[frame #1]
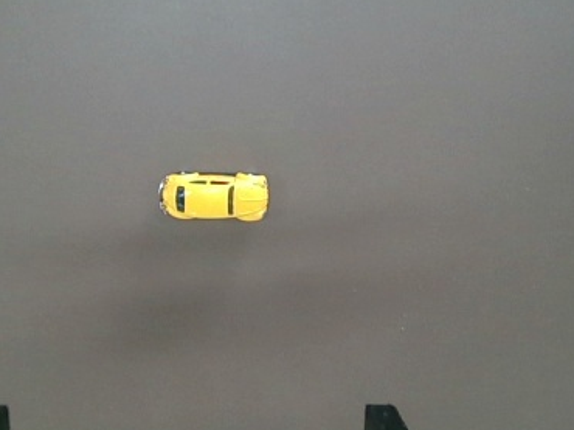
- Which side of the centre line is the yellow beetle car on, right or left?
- left
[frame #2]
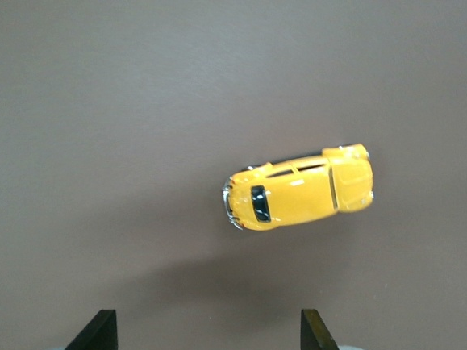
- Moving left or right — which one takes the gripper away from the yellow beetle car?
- left
